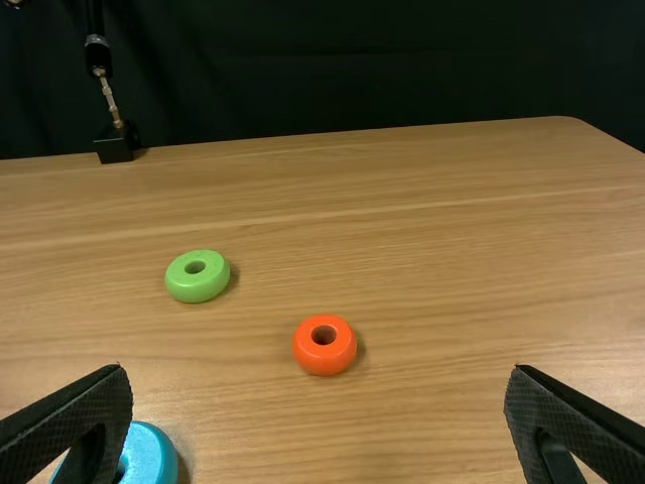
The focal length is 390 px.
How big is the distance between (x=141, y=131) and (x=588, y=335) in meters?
0.717

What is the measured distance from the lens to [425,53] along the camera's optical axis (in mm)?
636

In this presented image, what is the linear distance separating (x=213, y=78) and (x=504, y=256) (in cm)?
54.3

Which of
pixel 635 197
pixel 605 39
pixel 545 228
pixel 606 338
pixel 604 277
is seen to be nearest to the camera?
pixel 606 338

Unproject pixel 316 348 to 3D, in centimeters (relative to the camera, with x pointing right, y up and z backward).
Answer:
(0.1, -6.8, -25.3)

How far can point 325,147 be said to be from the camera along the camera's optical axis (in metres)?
0.557

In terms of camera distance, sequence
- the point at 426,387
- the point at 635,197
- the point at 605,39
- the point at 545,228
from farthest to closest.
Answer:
the point at 605,39, the point at 635,197, the point at 545,228, the point at 426,387

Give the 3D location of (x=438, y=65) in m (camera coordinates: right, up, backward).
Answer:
(0.204, 0.297, -0.646)

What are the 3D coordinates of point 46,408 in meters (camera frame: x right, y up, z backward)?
(-0.048, -0.030, -0.070)

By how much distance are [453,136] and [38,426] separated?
59.2cm

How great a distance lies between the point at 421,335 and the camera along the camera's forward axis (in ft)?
0.931

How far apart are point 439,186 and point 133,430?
384mm

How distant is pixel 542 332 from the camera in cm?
28.1

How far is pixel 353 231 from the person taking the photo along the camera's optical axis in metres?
0.392

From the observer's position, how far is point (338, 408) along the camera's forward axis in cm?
24.1

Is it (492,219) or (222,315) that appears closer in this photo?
(222,315)

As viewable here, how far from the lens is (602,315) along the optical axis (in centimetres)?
29.1

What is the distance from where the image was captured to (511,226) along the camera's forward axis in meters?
0.386

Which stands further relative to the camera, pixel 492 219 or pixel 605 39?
pixel 605 39

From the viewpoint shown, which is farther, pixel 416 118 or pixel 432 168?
pixel 416 118

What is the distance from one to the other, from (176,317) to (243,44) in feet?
1.624

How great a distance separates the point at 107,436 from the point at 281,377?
183mm

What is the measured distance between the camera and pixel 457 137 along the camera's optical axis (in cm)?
56.5
